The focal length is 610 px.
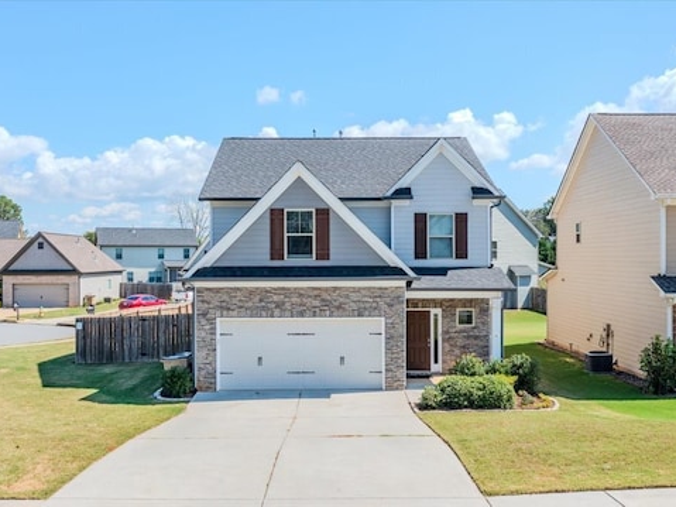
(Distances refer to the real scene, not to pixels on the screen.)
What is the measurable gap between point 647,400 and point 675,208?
5.99 meters

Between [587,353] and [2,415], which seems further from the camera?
[587,353]

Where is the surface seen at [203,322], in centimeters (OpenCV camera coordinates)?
(-369, 190, 1676)

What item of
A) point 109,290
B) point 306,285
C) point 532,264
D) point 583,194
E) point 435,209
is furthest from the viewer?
point 109,290

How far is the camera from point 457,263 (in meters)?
19.8

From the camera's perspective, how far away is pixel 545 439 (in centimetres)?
1085

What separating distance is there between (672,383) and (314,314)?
10166 millimetres

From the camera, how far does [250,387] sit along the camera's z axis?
1690 centimetres

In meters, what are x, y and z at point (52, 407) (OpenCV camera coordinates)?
(-7.01, 3.78, 14.93)

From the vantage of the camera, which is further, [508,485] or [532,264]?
[532,264]

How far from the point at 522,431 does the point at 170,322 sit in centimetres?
1484

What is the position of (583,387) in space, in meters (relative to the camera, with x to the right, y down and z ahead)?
(7.22, 3.94, 18.03)

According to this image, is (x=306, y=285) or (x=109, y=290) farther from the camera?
(x=109, y=290)

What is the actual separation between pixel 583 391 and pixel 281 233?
9733 millimetres

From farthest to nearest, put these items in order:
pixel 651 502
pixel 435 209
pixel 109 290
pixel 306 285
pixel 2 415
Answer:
1. pixel 109 290
2. pixel 435 209
3. pixel 306 285
4. pixel 2 415
5. pixel 651 502

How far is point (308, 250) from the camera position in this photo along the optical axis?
17.9 m

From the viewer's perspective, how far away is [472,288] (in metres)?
18.1

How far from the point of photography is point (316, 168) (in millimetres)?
21540

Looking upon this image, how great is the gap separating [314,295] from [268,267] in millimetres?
1752

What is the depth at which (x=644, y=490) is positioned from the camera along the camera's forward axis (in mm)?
8632

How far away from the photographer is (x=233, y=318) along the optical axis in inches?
661

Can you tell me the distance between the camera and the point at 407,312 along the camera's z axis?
18.9m

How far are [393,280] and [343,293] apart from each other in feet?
4.62
